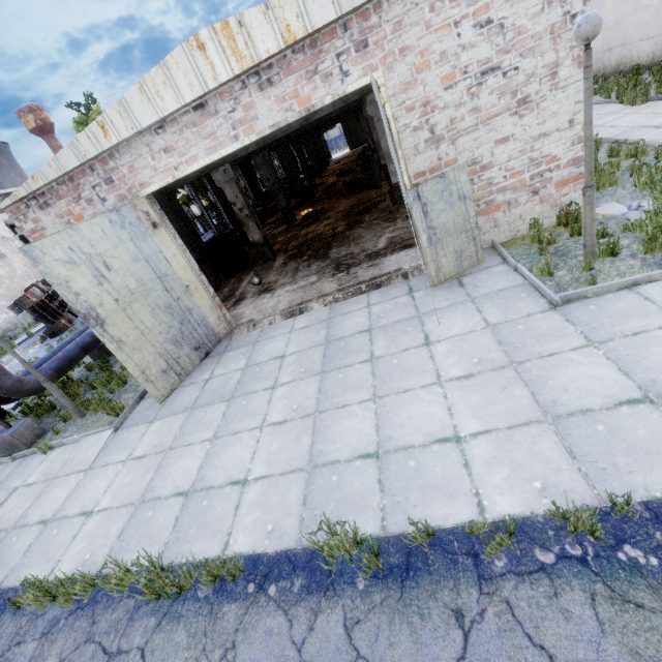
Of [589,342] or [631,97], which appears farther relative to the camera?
[631,97]

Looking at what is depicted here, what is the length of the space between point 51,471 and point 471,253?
1002cm

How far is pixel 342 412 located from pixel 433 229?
3.83 meters

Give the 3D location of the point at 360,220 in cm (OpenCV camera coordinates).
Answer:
(123, -459, 1380)

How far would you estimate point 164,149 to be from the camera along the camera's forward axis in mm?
7043

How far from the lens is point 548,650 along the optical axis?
2365 millimetres

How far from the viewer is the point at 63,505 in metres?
5.99

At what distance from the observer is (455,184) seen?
6.04 meters

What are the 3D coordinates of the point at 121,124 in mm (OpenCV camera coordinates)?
(-4192, -4130, 6625)

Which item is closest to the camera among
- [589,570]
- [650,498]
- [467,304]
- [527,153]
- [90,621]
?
[589,570]

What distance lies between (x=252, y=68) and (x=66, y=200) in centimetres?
531

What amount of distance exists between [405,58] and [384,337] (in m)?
5.09

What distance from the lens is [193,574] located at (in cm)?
384

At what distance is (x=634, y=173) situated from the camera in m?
7.25

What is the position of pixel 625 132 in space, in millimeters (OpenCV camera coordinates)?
(9182, -6181, 10328)

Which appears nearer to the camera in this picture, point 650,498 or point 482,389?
point 650,498

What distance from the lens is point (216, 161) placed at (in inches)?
479

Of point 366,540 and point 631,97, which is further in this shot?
point 631,97

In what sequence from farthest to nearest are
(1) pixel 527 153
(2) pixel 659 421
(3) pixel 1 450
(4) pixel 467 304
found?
(3) pixel 1 450 → (1) pixel 527 153 → (4) pixel 467 304 → (2) pixel 659 421

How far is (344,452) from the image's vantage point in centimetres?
449

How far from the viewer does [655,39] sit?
15312 millimetres

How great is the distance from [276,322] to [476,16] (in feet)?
23.8

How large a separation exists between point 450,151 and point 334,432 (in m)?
5.97
